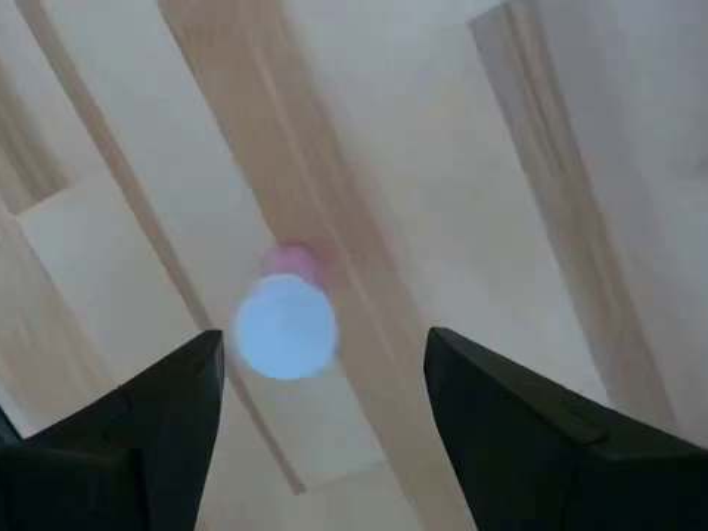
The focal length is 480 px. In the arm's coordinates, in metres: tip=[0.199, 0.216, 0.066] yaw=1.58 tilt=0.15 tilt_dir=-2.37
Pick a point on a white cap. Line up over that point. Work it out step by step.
White cap: pixel (286, 325)
Where the gripper would land: (330, 320)
Error right in the image ≈ -0.012 m
Error up in the image ≈ -0.002 m
Image right, in the arm's axes = (cos(yaw), sin(yaw)) = (cos(1.58), sin(1.58)) = (-0.009, 1.000)
Image up, in the arm's axes = (-sin(yaw), cos(yaw)) = (-1.000, -0.009)
Move = error right × image right + error up × image up = -0.012 × (-0.009, 1.000) + (-0.002) × (-1.000, -0.009) = (0.002, -0.012) m
New position = tip + move = (0.199, 0.216) + (0.002, -0.012) = (0.201, 0.204) m
Length of the move = √(0.002² + (-0.012)²) = 0.012 m
Already lined up (within 0.02 m)? 0.012 < 0.02, so yes
